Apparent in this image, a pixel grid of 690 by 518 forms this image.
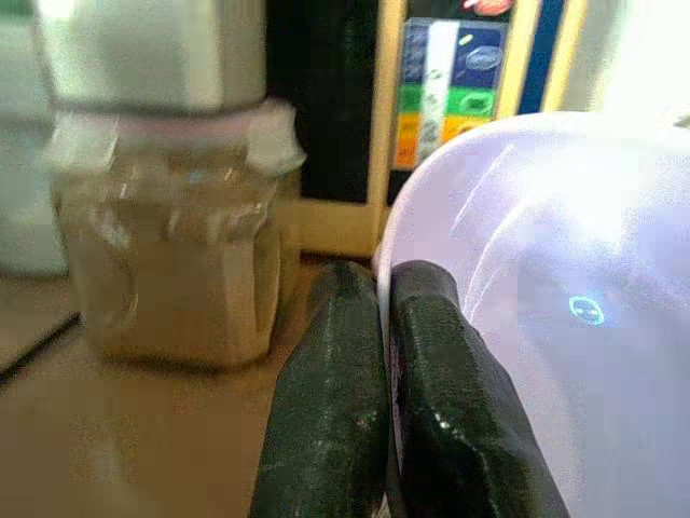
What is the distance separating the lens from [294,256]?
1.004ft

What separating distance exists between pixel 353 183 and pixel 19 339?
254 mm

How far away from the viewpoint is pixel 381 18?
292mm

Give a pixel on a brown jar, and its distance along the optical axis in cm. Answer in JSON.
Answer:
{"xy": [173, 254], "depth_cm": 22.5}

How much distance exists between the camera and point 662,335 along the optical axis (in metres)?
0.14

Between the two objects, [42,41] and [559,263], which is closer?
[559,263]

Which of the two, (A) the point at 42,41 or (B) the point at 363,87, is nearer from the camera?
(A) the point at 42,41

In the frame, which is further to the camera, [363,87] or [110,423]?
[363,87]

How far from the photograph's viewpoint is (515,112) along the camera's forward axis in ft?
1.01

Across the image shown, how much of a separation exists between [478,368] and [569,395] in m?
0.10

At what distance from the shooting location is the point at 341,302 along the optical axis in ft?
0.25

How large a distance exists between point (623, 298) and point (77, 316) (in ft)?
1.09

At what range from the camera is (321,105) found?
320mm

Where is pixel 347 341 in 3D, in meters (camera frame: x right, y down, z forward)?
(0.000, 0.012, 0.066)

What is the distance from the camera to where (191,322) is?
0.803 feet

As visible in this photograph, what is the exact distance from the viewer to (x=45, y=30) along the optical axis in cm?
18.7

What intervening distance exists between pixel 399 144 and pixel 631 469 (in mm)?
253

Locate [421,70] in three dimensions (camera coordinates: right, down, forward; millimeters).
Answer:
(53, -132, 303)
